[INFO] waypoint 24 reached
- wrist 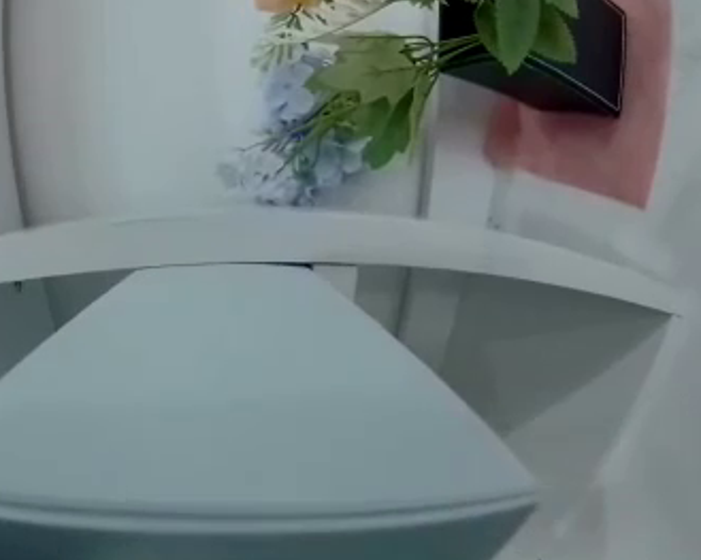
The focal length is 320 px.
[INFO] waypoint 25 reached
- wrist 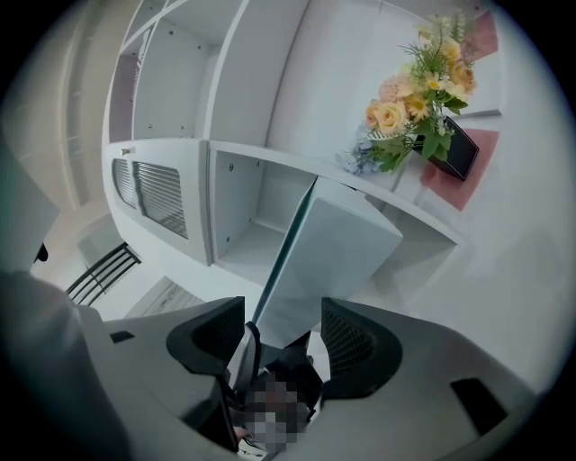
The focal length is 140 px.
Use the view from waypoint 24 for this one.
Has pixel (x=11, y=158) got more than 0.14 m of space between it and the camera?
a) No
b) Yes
b
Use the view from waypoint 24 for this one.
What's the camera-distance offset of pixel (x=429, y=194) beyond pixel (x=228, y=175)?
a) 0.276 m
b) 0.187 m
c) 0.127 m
c
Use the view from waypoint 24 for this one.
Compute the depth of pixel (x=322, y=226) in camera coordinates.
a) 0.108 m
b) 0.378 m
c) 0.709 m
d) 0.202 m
a
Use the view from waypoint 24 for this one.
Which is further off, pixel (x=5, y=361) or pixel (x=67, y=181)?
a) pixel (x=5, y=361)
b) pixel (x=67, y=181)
b
